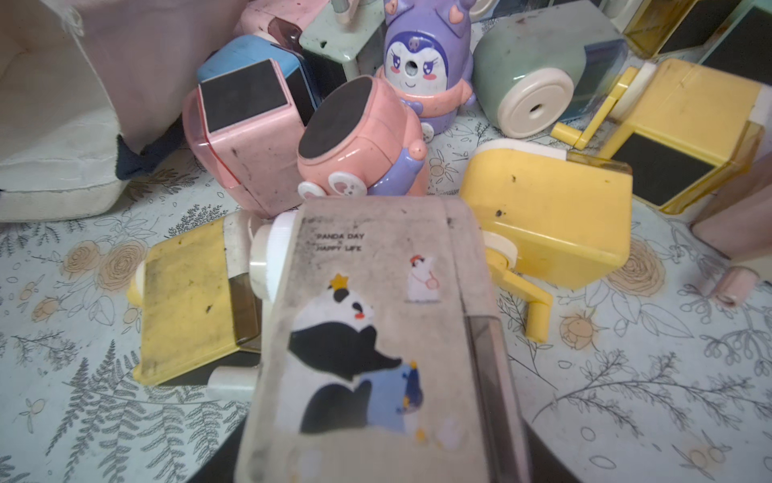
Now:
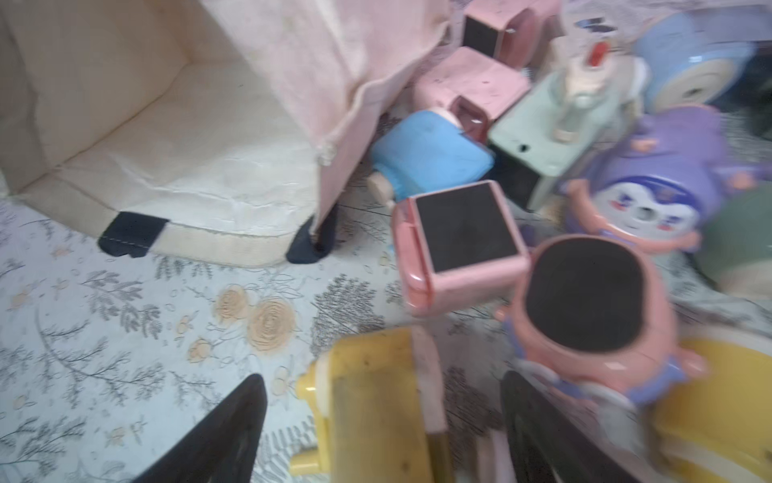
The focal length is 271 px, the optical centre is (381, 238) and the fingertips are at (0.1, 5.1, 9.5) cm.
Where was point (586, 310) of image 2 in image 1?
[333, 127]
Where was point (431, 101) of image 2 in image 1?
[254, 28]
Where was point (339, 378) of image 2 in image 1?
[153, 261]
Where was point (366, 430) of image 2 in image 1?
[175, 293]
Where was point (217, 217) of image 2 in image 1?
[62, 177]
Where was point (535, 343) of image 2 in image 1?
[302, 169]
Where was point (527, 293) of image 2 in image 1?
[301, 139]
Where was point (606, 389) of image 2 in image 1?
[338, 173]
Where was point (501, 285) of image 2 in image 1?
[288, 142]
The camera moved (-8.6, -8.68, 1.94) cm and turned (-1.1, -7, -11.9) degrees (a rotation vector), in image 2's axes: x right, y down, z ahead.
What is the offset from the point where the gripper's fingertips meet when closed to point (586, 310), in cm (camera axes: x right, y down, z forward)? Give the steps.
Match in image 1: (333, 127)
Lens distortion: small
Corrected for the turn = (333, 127) rotated by (1.1, 7, 11.9) degrees = (390, 118)
Disparity in x = 390 − 586 = -196 px
Pixels from centre = 390 − 381 = 9 px
Depth = (focal length × move right − pixels from centre × move ahead) / disparity = (271 × (-8.6) − 9 × 1.94) / (-196) = (-2330.6 − 17.46) / (-196) = -2348.06 / (-196) = 12.0 cm
Right of the camera ≈ 9.1 cm
Down from the camera ≈ 3.0 cm
From the fingertips = (right, down, depth) − fingertips = (9.1, 3.0, 12.0) − (0.1, 5.1, 9.5) = (9.0, -2.1, 2.5) cm
Between the fingers? no
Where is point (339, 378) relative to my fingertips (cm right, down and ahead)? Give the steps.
Match in image 1: (153, 261)
Lens distortion: small
Corrected for the turn = (153, 261) rotated by (1.1, 7, 11.9) degrees = (205, 214)
Disparity in y = 214 − 378 = -164 px
Pixels from centre = 214 − 238 = -24 px
Depth = (focal length × move down − pixels from centre × move ahead) / disparity = (271 × (-8.68) − (-24) × 1.94) / (-164) = (-2352.28 − (-46.56)) / (-164) = -2305.72 / (-164) = 14.1 cm
Right of the camera ≈ -2.2 cm
Down from the camera ≈ 6.8 cm
From the fingertips = (right, down, depth) − fingertips = (-2.2, 6.8, 14.1) − (0.1, 5.1, 9.5) = (-2.3, 1.7, 4.6) cm
Between the fingers? no
